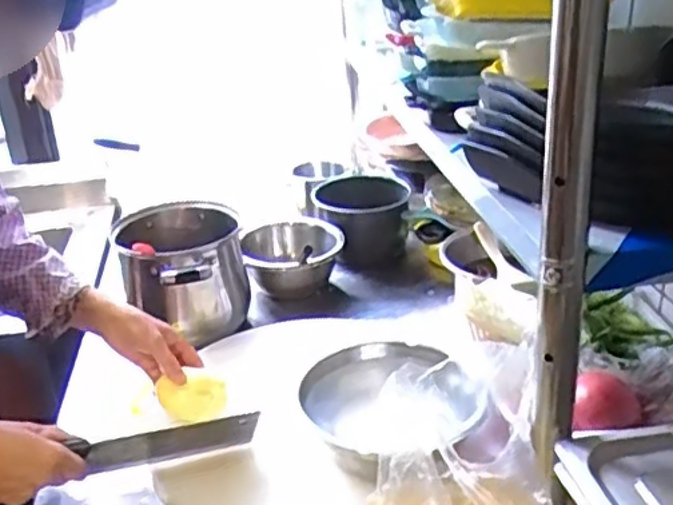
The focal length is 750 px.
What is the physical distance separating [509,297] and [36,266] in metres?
0.631

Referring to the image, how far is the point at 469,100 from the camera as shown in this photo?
867mm

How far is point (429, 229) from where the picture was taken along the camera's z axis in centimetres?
131.4

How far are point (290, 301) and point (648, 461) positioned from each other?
68.5cm

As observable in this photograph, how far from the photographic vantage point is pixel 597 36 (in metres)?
0.562

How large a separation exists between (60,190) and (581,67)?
130.7 cm

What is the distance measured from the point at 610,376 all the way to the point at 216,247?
547 millimetres

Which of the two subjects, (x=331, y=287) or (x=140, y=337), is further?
(x=331, y=287)

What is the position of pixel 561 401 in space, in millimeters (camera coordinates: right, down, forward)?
(199, 132, 675)

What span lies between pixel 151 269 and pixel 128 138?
0.639 meters

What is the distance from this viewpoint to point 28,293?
2.895 feet

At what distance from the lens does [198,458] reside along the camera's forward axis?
83.5cm

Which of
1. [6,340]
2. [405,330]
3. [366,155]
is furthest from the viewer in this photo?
[366,155]

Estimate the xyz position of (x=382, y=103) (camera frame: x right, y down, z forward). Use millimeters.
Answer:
(101, -327, 1648)

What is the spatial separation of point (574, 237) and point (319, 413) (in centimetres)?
37.2

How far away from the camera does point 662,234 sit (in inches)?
25.00

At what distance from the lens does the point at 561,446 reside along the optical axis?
67.1 cm

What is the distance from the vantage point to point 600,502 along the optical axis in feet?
2.035

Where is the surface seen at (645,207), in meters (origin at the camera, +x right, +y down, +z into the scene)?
(0.253, -0.037, 0.628)

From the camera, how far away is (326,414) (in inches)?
33.46

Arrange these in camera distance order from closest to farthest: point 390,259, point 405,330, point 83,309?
point 83,309, point 405,330, point 390,259

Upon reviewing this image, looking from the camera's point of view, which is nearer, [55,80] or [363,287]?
[363,287]
